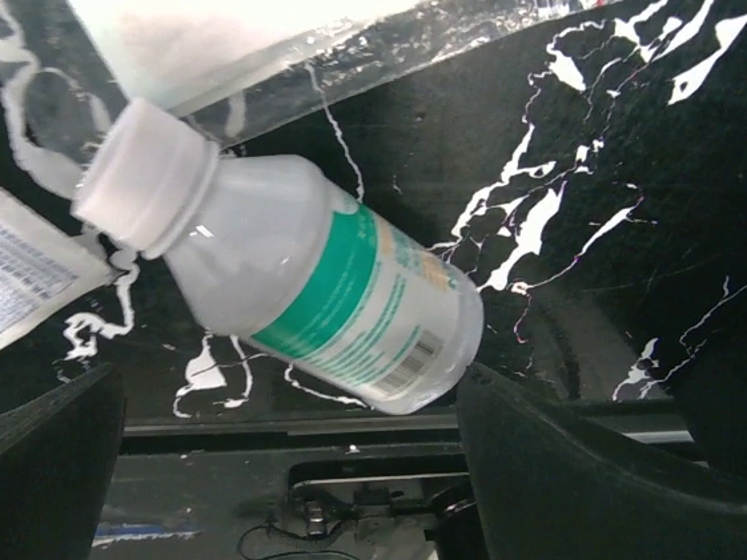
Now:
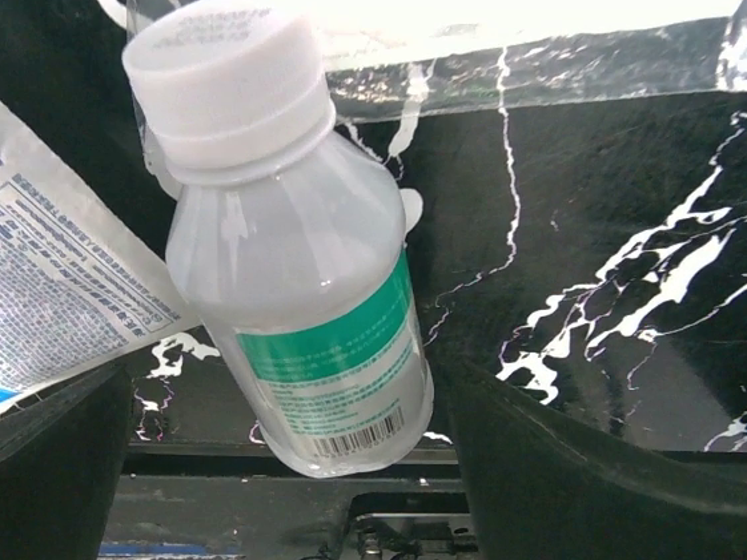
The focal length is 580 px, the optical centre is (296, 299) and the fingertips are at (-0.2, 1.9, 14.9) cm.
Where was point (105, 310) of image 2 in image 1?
[10, 277]
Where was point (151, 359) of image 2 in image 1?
[65, 342]
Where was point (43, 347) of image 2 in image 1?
out of view
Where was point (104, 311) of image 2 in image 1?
[10, 279]
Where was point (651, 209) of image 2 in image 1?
[483, 167]
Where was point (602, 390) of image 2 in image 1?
[494, 344]
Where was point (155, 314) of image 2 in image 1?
[53, 276]
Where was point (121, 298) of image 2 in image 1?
[19, 263]
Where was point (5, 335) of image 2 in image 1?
out of view
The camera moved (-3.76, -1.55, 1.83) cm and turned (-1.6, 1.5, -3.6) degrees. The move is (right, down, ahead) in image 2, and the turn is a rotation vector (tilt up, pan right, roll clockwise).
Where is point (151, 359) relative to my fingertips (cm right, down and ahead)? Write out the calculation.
In image 1: (65, 342)
Lens distortion: small
Corrected for the turn = (65, 342) rotated by (1.6, -1.5, 3.6) degrees = (46, 311)
Parallax in x = 46 - 151 = -105 px
Pixels from centre = 46 - 296 = -250 px
Depth = (focal length * move right - pixels from centre * move ahead) / parallax = (580 * (-3.76) - (-250) * 1.83) / (-105) = (-2180.8 - (-457.5)) / (-105) = -1723.3 / (-105) = 16.4 cm
Right of the camera = (x - centre x) * depth / focal length = (151 - 296) * 16.4 / 580 = -4.1 cm
Down from the camera = (y - centre y) * depth / focal length = (359 - 299) * 16.4 / 580 = 1.7 cm
From the fingertips = (right, down, depth) - fingertips = (-4.1, 1.7, 16.4) - (-0.2, 1.9, 14.9) = (-3.9, -0.2, 1.5) cm
Between the fingers? maybe
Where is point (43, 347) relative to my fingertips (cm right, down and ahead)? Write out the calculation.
In image 1: out of view, so can't triangulate
Depth: about 13.8 cm
Right of the camera = (x - centre x) * depth / focal length = (43 - 296) * 13.8 / 580 = -6.0 cm
Down from the camera = (y - centre y) * depth / focal length = (347 - 299) * 13.8 / 580 = 1.1 cm
From the fingertips = (right, down, depth) - fingertips = (-6.0, 1.1, 13.8) - (-0.2, 1.9, 14.9) = (-5.8, -0.8, -1.1) cm
Between the fingers? no
